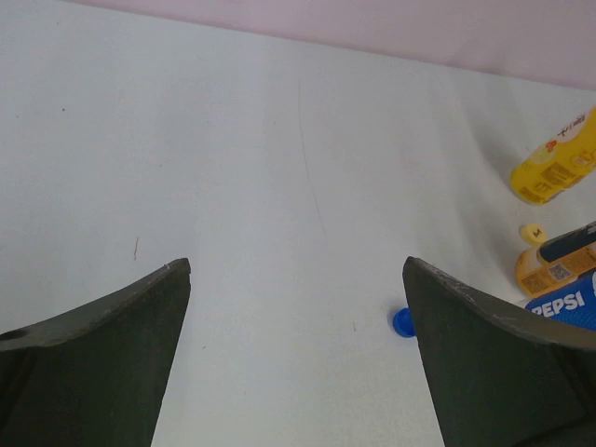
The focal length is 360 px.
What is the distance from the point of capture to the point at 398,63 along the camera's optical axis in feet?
2.035

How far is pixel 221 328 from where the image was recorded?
1.154 ft

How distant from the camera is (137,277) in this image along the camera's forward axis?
0.359m

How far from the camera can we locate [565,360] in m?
0.058

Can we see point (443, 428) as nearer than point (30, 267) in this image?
Yes

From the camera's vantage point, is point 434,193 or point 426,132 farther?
point 426,132

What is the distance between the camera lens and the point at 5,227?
35.6 cm

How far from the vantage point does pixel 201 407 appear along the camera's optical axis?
0.316m

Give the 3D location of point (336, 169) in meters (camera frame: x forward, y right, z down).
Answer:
(0.479, 0.046, -0.075)

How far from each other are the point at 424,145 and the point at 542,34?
315 mm

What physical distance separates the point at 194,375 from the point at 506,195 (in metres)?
0.474

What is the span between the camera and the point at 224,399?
323 millimetres

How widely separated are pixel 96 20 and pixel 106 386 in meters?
0.600

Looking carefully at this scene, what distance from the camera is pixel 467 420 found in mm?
94

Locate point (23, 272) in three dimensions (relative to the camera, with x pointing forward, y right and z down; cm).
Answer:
(34.0, -26.2, 4.3)

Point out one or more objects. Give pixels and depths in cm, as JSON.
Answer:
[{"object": "blue cap", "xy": [402, 322], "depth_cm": 38.7}, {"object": "yellow cap", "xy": [533, 233], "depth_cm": 48.4}]

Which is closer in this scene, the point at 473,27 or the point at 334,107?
the point at 334,107

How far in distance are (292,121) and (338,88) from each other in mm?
109
